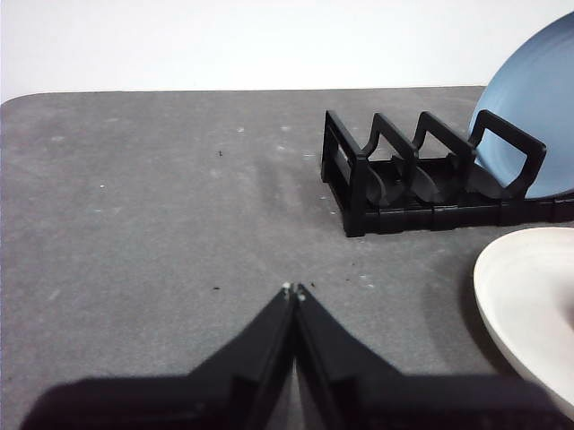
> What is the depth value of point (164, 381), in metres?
0.06 metres.
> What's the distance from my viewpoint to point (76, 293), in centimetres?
30 centimetres.
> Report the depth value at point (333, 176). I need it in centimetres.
43 centimetres.
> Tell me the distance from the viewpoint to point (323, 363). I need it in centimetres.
8 centimetres.
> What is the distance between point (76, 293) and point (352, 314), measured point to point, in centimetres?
20 centimetres.
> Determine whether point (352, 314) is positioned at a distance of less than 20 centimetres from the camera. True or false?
False.
